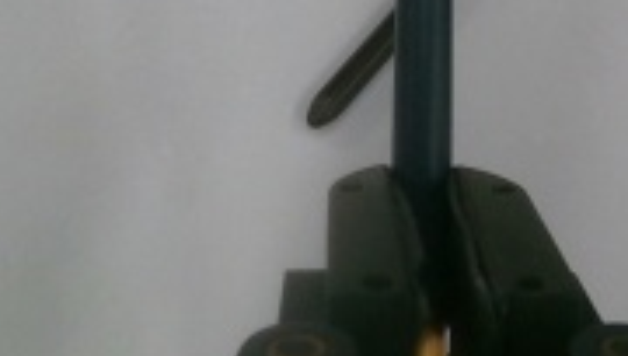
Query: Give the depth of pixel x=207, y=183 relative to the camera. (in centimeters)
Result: 17.6 cm
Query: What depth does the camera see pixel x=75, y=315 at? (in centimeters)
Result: 16.5 cm
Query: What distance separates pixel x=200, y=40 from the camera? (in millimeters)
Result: 183 mm
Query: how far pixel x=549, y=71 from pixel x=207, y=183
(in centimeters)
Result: 9.6 cm
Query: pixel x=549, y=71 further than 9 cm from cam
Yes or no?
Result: Yes
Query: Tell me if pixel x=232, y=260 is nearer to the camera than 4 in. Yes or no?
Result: No
